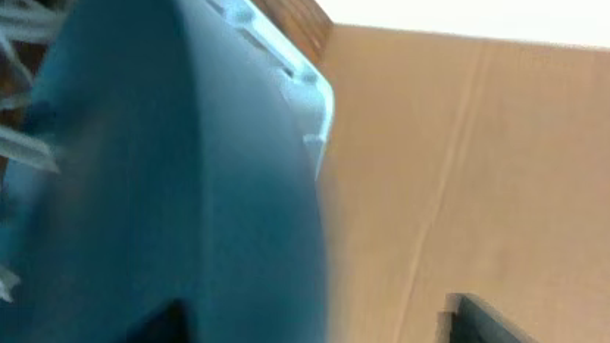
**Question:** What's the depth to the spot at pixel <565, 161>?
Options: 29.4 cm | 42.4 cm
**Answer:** 42.4 cm

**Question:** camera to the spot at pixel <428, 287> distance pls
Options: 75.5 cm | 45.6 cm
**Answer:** 45.6 cm

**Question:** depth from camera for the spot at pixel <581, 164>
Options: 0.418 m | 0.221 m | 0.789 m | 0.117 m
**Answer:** 0.418 m

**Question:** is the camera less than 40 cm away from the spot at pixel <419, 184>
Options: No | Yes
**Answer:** No

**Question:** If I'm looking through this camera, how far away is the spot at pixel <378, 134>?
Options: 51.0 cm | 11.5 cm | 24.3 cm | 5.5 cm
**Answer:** 51.0 cm

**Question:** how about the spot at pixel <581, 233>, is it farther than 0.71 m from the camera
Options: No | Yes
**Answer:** No

